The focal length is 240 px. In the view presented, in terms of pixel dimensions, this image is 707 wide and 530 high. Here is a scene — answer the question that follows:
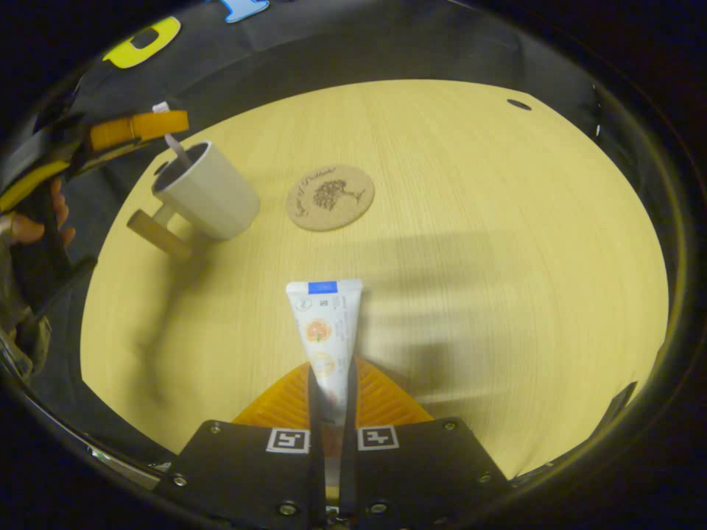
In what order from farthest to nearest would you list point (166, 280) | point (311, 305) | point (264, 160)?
point (264, 160)
point (166, 280)
point (311, 305)

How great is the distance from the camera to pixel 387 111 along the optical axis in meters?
0.316

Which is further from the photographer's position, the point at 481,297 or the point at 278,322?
the point at 278,322

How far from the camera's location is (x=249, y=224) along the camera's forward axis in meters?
0.243

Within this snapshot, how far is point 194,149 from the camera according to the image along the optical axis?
0.585 ft

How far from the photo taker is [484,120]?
0.871 feet

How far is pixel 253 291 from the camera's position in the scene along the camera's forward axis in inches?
8.06

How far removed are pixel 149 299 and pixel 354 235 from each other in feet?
0.954

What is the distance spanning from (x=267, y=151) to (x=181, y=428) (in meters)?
0.453

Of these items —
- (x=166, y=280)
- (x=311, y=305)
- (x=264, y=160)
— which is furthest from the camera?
(x=264, y=160)

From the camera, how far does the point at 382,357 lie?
0.160 metres

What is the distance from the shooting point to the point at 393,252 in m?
0.196

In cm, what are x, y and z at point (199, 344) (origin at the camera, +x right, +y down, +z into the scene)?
(-15.4, 9.2, 19.0)

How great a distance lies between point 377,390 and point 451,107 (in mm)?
456

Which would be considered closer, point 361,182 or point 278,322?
point 278,322

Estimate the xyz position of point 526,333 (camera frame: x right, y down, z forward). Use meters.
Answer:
(0.139, 0.059, 0.144)

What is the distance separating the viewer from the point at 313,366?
127mm

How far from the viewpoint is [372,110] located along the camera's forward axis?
0.327m

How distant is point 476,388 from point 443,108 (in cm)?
43.5

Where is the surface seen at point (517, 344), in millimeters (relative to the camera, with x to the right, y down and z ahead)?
(129, 68, 142)

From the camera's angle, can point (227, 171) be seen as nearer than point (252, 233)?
Yes

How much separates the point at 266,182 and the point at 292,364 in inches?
9.67

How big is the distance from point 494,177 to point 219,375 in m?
0.362
